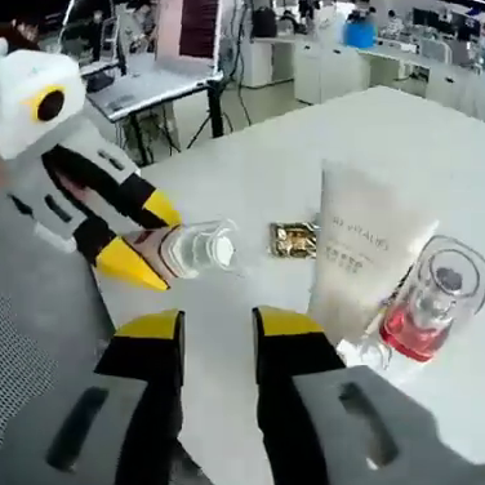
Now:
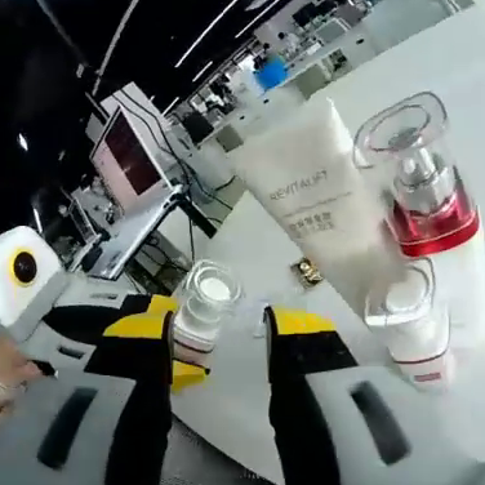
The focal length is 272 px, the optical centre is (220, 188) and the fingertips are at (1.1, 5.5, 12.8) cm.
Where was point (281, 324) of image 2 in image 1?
[268, 325]
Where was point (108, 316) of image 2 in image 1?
[107, 184]
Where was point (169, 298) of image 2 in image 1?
[162, 192]
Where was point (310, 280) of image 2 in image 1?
[278, 249]
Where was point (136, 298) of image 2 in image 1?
[138, 181]
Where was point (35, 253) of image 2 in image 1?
[67, 93]
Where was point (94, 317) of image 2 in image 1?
[93, 177]
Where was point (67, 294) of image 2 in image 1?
[75, 138]
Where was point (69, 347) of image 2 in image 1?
[57, 201]
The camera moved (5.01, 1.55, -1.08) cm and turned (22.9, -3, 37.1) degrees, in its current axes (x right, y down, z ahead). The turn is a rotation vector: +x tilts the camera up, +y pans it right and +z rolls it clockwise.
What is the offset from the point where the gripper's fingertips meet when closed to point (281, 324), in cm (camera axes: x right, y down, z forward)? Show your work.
Same point in image 1: (268, 325)
Lens distortion: too large to triangulate
Depth ≈ 9.1 cm
Right of the camera ≈ 2.3 cm
Down from the camera ≈ 5.1 cm
Offset = (right, down, depth) - fingertips = (2.3, 5.1, 9.1) - (1.1, 5.5, 12.8) = (1.2, -0.4, -3.7) cm
Between the fingers? maybe
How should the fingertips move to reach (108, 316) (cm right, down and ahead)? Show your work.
Same point in image 1: (107, 184)
Lens distortion: too large to triangulate
Depth ≈ 17.4 cm
Right of the camera ≈ -8.3 cm
Down from the camera ≈ 9.5 cm
Offset = (right, down, depth) - fingertips = (-8.3, 9.5, 17.4) - (1.1, 5.5, 12.8) = (-9.4, 4.0, 4.6) cm
Between the fingers? no
